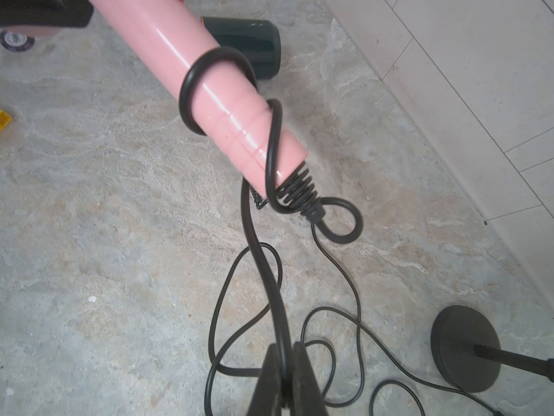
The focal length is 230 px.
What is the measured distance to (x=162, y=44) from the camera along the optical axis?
0.135 meters

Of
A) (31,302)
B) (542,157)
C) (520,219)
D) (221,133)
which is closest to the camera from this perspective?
(221,133)

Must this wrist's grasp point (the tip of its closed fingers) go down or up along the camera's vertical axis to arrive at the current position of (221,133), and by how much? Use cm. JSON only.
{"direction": "up", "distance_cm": 9.6}

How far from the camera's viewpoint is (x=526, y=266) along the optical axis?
410 millimetres

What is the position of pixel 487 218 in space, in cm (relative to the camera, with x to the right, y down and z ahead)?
(40.5, 2.0, 43.4)

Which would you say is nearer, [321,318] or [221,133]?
[221,133]

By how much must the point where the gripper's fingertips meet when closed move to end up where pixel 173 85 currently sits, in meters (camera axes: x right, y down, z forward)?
(-0.065, -0.122, 0.051)

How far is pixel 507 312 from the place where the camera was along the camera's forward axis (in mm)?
378

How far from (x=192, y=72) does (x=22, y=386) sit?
372 mm

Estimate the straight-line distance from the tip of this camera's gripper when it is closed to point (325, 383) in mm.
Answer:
278

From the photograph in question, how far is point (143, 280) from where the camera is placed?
308 millimetres

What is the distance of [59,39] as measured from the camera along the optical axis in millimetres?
389

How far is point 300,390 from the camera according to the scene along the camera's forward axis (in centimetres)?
6.6

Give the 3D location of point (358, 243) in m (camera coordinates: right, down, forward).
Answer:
(0.132, 0.055, 0.369)

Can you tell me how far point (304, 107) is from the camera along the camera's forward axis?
427 mm

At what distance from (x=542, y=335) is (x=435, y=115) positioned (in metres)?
0.405

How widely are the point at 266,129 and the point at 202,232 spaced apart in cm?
23.5

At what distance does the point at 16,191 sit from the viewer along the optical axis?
0.316 metres

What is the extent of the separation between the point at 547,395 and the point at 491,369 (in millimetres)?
130

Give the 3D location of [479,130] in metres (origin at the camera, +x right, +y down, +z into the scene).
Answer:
(0.345, -0.122, 0.391)

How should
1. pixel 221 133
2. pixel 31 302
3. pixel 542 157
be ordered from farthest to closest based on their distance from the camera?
pixel 542 157 > pixel 31 302 > pixel 221 133

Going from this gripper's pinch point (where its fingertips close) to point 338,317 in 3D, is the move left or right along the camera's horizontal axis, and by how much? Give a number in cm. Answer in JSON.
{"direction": "right", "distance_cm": 8.7}

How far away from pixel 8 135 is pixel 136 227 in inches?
8.26

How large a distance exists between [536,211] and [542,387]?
10.61 inches

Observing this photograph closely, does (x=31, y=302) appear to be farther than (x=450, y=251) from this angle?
No

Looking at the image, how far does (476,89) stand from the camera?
37.0 cm

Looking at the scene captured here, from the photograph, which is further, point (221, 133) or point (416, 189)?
point (416, 189)
